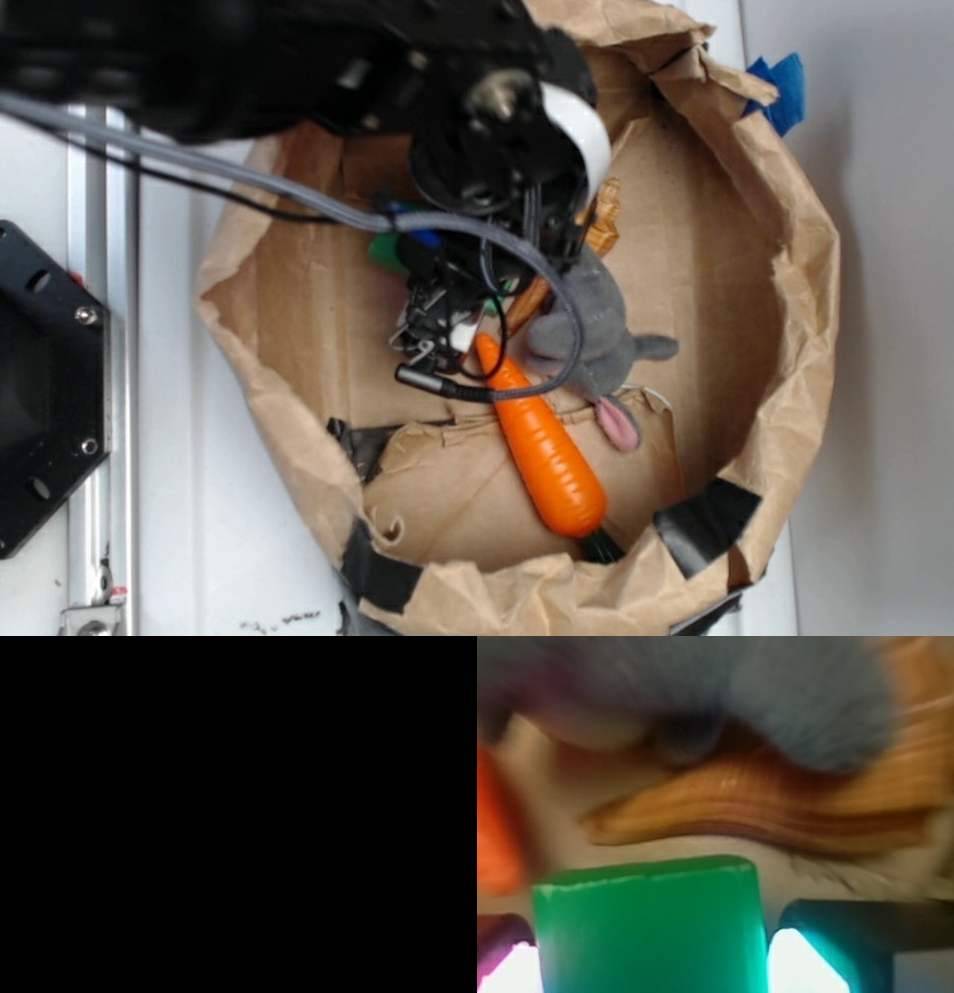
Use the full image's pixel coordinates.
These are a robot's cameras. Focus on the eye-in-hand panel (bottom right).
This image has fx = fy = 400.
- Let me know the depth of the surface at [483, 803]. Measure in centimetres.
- I'd say 5.7 cm.
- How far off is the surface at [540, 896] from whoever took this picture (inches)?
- Around 2.4 in.
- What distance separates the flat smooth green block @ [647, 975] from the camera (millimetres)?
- 64 mm, roughly.
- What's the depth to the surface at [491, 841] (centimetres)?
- It's 5.8 cm away.
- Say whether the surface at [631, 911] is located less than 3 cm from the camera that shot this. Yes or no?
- No.
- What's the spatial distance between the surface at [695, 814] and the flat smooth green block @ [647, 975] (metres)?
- ~0.029 m
